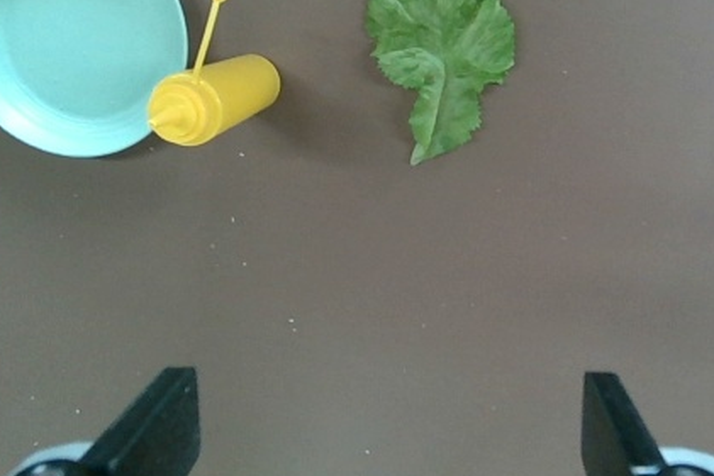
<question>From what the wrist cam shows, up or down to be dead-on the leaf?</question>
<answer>up</answer>
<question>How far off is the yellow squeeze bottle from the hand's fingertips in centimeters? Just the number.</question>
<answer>28.9</answer>
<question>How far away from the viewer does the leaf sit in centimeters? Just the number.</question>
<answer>52.7</answer>
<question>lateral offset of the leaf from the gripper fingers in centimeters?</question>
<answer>right by 1.3</answer>
